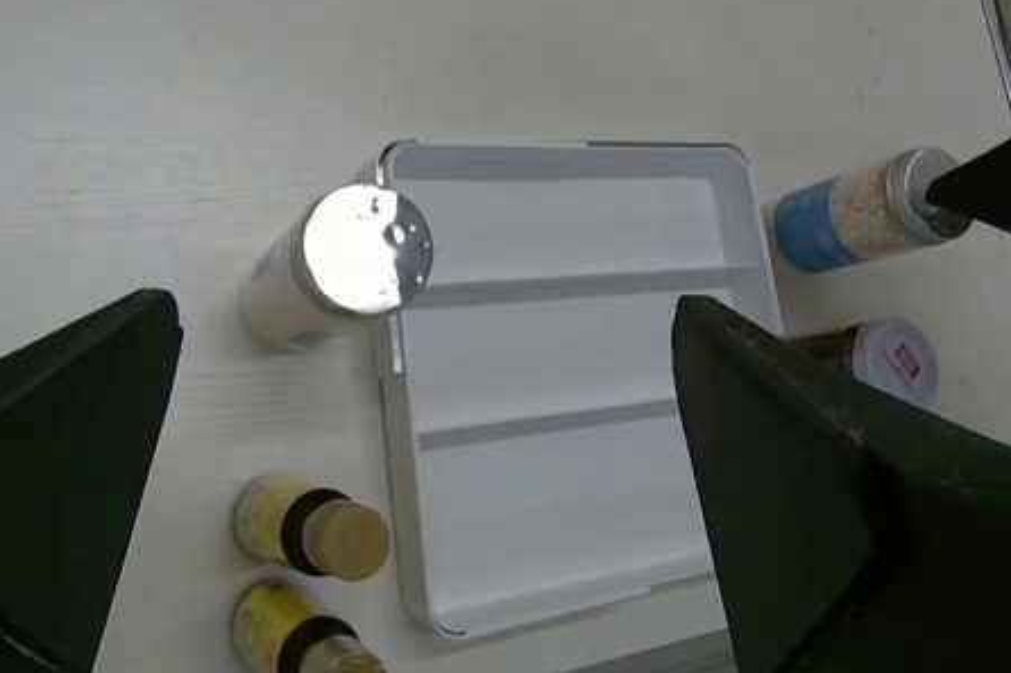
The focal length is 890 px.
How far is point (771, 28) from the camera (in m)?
0.712
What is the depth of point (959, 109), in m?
0.781
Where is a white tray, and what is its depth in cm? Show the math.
Location: (538, 447)
Opposite edges: (575, 146), (581, 610)
Size in the image = √((581 - 575)² + (610 - 146)²) = 464 px
Actual size ≈ 27.8 cm
Depth = focal length × actual size / size in the image = 890 × 27.8 / 464 = 53.3 cm
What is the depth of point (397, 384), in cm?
49.1
